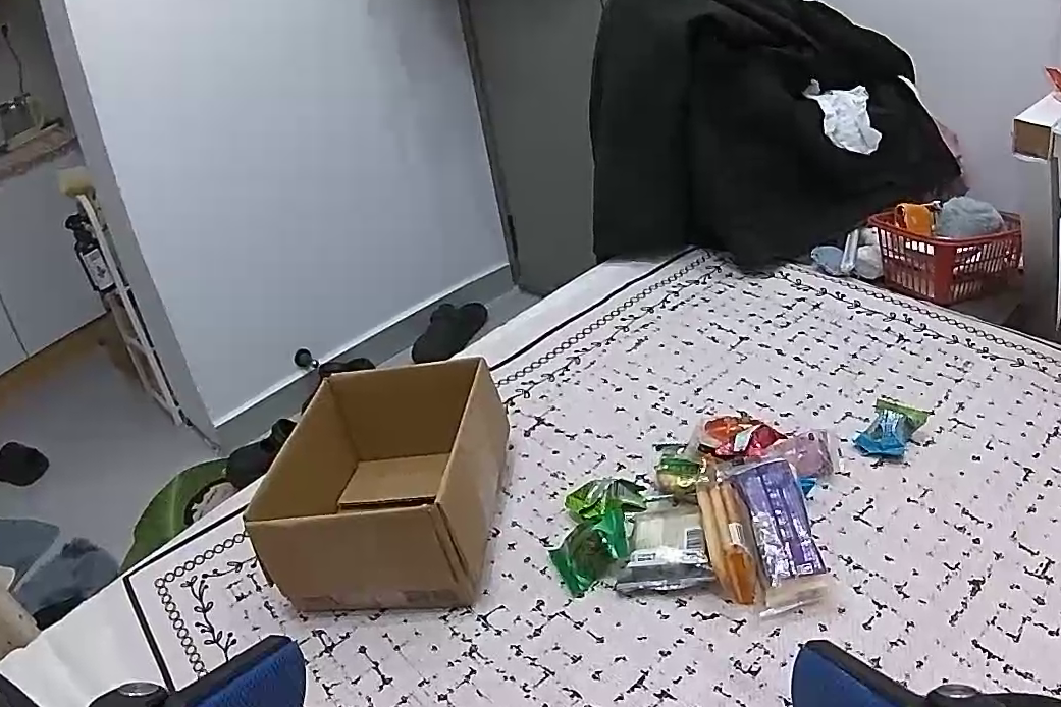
The cardboard box near x=362, y=448: how wide?
Answer:
0.187 m.
How distant is the cardboard box near x=362, y=448 from the red basket near x=934, y=269?
Answer:
0.630 m.
What distance is the red basket near x=934, y=269 from the camera at?
Answer:
0.740 m.
